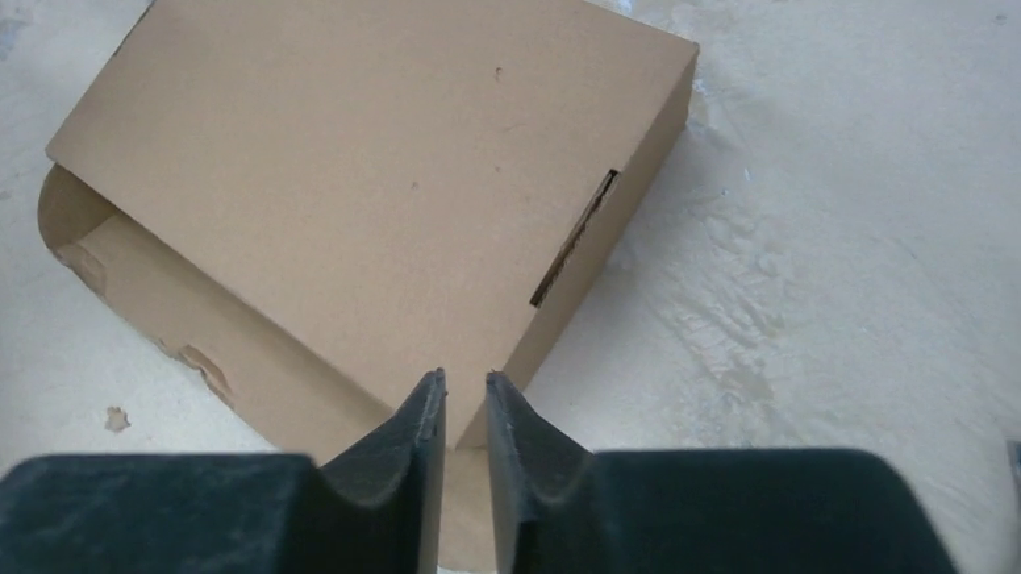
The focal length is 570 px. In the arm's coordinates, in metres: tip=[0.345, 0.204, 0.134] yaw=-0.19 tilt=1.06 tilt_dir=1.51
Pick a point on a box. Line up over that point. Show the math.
Box: pixel (363, 140)
Where the gripper would land: (531, 382)
Error right in the picture ≈ -0.061 m
Error up in the picture ≈ 0.100 m
Picture right, in the arm's axes = (cos(yaw), sin(yaw)) = (cos(-0.19), sin(-0.19)) = (0.982, -0.189)
Picture up, in the arm's axes = (-sin(yaw), cos(yaw)) = (0.189, 0.982)
Move = error right × picture right + error up × picture up = -0.061 × (0.982, -0.189) + 0.100 × (0.189, 0.982) = (-0.041, 0.110) m
New position = tip + move = (0.345, 0.204) + (-0.041, 0.110) = (0.304, 0.314) m
Length of the move = √((-0.041)² + 0.110²) = 0.117 m
Lined up before the move (within 0.02 m)? 0.117 ≥ 0.02, so no
